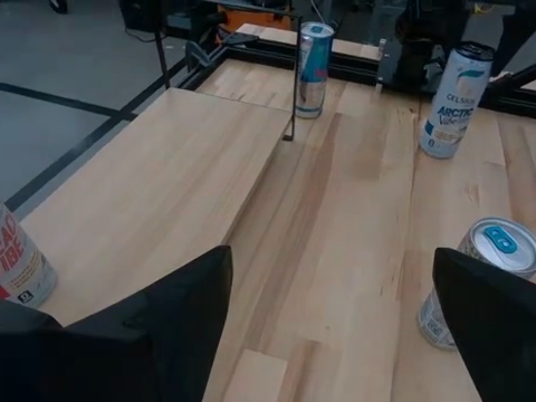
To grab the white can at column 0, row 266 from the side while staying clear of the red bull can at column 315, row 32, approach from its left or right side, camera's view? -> left
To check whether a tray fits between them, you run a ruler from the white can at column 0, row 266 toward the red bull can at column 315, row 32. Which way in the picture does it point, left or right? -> right
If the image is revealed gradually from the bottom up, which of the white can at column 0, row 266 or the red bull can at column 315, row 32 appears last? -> the red bull can
